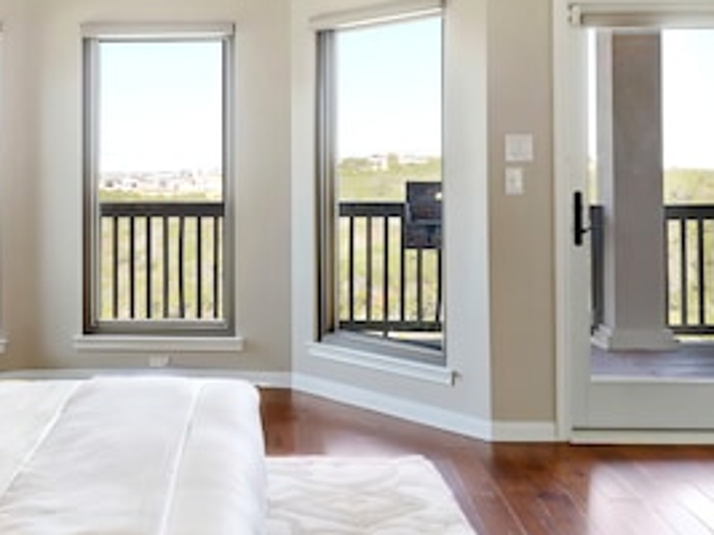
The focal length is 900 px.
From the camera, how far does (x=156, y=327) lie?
16.9ft

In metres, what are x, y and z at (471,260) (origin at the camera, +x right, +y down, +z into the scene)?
(0.54, -0.05, 4.45)

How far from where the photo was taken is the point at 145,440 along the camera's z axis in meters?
2.51

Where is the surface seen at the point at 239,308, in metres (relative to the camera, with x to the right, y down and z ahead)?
(-0.69, 0.23, 5.17)

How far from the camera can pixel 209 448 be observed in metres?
2.52

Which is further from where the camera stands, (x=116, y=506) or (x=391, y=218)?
(x=391, y=218)

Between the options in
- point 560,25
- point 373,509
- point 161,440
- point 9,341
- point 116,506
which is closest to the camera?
point 116,506

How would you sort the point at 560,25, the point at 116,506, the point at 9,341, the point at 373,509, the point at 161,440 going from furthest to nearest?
1. the point at 9,341
2. the point at 560,25
3. the point at 373,509
4. the point at 161,440
5. the point at 116,506

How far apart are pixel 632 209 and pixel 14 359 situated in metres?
3.40

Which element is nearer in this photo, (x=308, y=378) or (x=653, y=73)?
(x=653, y=73)

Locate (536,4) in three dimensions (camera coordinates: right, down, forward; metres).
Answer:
(0.83, -1.25, 4.21)

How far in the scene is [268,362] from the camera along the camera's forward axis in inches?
206

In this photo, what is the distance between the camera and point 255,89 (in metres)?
5.02

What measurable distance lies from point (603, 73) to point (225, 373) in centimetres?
261

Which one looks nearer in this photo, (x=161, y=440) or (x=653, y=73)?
(x=161, y=440)

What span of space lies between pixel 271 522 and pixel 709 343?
2.39 metres

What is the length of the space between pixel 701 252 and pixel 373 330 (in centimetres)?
172

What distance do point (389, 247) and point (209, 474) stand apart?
2.80 metres

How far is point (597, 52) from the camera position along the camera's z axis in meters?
4.32

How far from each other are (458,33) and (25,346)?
9.69 ft

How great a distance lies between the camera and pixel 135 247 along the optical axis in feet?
17.1

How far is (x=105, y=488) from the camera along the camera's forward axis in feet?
7.08

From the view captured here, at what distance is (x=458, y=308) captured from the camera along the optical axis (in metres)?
4.54
